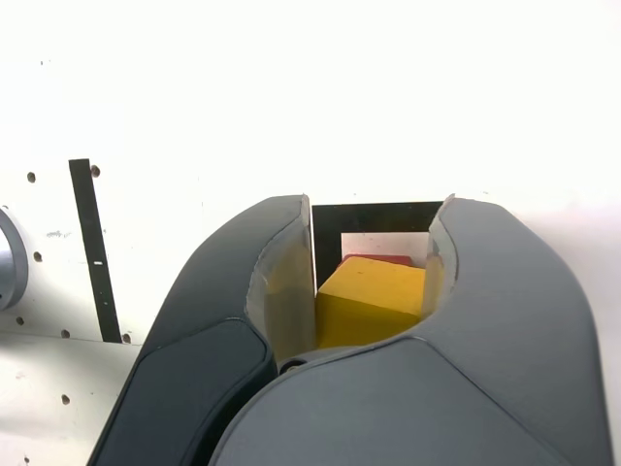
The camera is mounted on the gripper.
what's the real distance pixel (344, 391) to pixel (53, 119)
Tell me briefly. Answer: Around 32 cm.
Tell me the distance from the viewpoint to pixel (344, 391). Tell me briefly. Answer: Close to 6 cm.
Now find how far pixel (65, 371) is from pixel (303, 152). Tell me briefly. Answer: Estimated: 29 cm.
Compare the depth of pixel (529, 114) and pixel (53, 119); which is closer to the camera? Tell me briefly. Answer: pixel (529, 114)
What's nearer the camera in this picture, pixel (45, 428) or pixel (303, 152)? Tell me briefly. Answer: Pixel (303, 152), it seems.
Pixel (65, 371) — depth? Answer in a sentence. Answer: I'd say 33 cm.
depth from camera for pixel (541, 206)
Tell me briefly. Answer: Around 21 cm.
